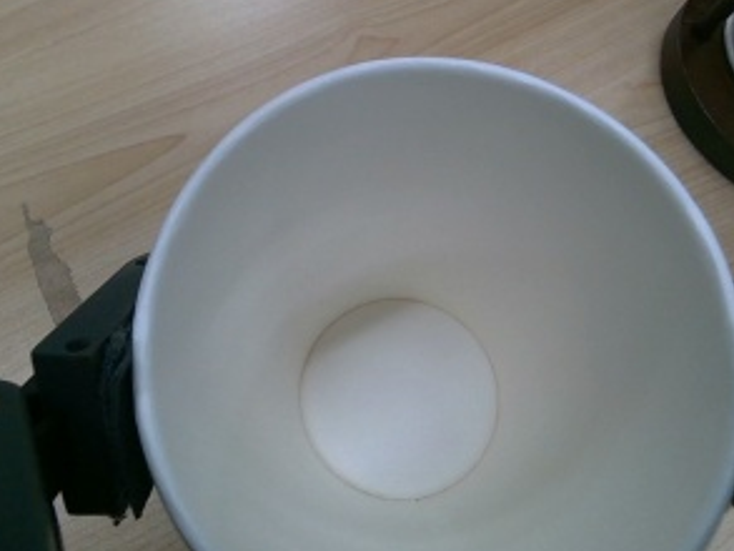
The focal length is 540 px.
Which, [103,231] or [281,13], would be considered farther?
[281,13]

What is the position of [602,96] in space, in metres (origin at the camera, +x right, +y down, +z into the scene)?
(0.087, -0.067, 0.202)

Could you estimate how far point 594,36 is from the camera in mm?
213

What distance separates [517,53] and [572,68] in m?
0.022

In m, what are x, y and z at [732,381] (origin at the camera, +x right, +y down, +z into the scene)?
(0.046, 0.013, 0.070)

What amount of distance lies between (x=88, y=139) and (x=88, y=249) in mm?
40

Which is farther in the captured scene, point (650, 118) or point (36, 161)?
point (650, 118)

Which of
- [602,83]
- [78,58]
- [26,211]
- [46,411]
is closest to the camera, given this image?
[46,411]

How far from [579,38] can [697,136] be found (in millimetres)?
57

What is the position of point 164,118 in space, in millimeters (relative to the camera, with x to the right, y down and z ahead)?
(-69, -53, 180)

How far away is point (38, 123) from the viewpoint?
6.85 inches

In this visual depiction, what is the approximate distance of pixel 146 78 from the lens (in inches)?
7.27

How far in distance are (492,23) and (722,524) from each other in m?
0.183

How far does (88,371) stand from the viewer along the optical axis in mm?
63

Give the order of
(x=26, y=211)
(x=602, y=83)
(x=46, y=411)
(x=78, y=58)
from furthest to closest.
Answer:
(x=602, y=83)
(x=78, y=58)
(x=26, y=211)
(x=46, y=411)

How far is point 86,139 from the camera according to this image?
0.572 ft

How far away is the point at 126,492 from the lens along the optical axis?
69 mm

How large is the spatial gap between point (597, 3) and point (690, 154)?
0.073 m

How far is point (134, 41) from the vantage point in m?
0.189

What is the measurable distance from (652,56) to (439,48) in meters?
0.085

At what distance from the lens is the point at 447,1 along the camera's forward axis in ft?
0.691

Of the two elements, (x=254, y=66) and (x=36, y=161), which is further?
(x=254, y=66)

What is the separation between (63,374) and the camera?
63 mm
